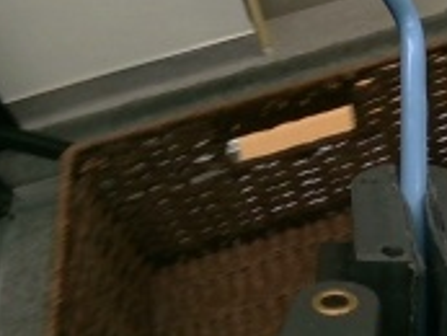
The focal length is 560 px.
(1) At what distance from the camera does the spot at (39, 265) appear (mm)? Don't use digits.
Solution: One thousand two hundred eighty-nine millimetres.
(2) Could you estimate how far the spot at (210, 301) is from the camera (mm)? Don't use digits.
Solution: Three hundred eighty-three millimetres.
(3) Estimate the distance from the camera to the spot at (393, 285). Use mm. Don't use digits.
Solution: Seventy-five millimetres.
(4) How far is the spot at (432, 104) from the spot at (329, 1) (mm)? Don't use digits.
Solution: One thousand three hundred sixty-four millimetres.
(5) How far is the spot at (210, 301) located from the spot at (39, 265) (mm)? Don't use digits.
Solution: Nine hundred eighty-four millimetres.
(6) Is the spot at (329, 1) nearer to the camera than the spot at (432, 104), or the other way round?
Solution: The spot at (432, 104).
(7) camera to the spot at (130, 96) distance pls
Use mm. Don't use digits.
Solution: One thousand five hundred ninety-four millimetres.
